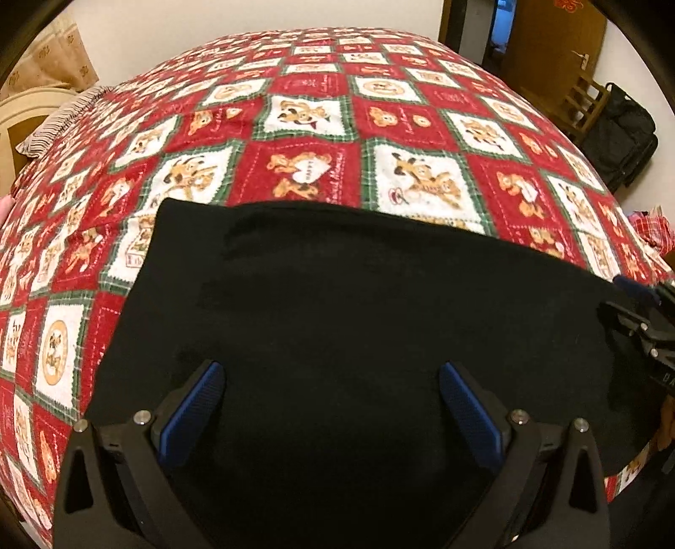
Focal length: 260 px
depth check: the surface at 207,295 vs the surface at 443,174, which is farther
[A] the surface at 443,174 [B] the surface at 207,295
Answer: A
depth check: the surface at 391,71 vs the surface at 397,306, which is farther
[A] the surface at 397,306 [B] the surface at 391,71
Answer: B
depth check: the surface at 393,472 vs the surface at 137,329, which is farther
[A] the surface at 137,329 [B] the surface at 393,472
Answer: A
So how far is the surface at 137,329 from the surface at 448,447?
[A] 16.4 cm [B] 23.9 cm
Answer: A
distance from camera to the surface at 448,447?
[A] 2.9 cm [B] 8.8 cm [C] 15.3 cm [D] 5.0 cm
Answer: B
For the log: distance between the surface at 443,174 and the surface at 207,295?
[A] 29.8 cm [B] 17.9 cm
Answer: B
